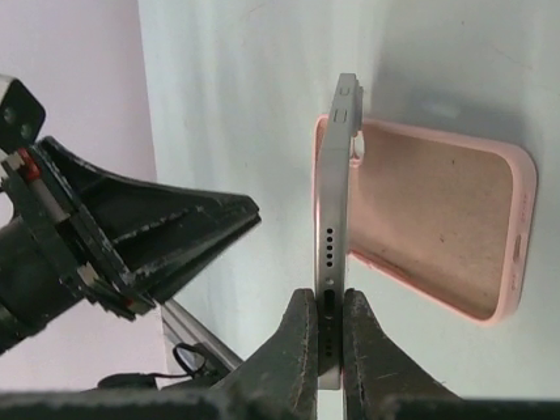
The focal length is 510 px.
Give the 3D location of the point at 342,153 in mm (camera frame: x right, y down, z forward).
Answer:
(16, -14, 130)

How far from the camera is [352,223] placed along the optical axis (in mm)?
305

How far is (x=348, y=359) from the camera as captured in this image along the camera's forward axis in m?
0.09

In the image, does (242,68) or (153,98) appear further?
(153,98)

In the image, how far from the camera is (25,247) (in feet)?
0.91

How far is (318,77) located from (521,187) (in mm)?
170

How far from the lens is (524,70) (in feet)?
0.61

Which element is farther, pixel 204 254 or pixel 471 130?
pixel 204 254

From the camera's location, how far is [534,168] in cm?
18.7

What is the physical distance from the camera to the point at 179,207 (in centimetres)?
29.7

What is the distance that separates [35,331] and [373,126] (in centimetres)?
21.2

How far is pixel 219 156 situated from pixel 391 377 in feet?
1.45

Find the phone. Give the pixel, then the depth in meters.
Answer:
[334, 187], 0.126 meters

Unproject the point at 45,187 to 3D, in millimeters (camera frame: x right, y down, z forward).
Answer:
(-123, -12, 284)

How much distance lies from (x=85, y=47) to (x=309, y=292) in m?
0.70

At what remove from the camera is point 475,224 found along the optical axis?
21.6 centimetres

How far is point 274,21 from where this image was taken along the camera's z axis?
373 millimetres

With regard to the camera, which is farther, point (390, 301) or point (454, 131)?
point (390, 301)
